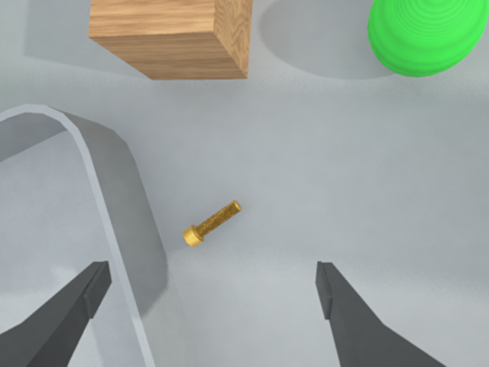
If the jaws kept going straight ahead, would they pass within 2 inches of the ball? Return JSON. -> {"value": false}
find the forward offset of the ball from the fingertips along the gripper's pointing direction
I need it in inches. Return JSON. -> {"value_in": 1.1}
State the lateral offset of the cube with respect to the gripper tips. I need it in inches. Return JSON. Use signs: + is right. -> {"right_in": -0.5}
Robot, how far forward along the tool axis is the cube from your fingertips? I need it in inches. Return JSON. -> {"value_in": 1.5}
